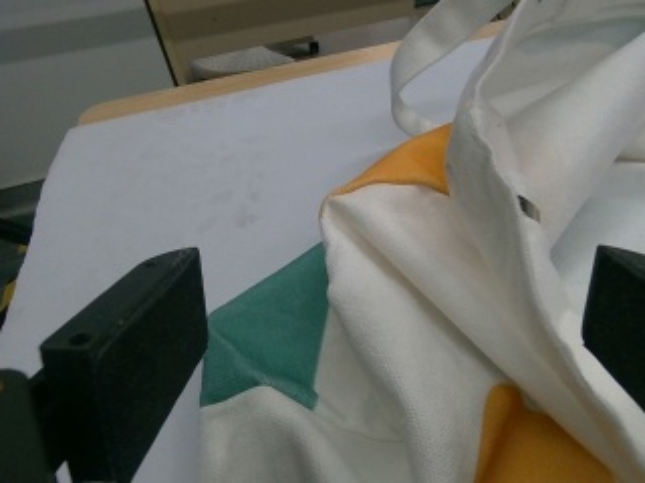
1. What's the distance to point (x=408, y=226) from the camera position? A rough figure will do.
About 6 in.
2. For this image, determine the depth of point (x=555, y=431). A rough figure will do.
About 5 in.
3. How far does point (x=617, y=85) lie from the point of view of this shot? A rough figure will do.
About 7 in.
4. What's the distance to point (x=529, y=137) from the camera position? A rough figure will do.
About 7 in.
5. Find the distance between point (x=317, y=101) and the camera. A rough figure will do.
About 14 in.
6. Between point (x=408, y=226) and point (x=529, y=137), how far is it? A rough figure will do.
About 3 in.
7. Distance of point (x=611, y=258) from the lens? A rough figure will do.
About 3 in.
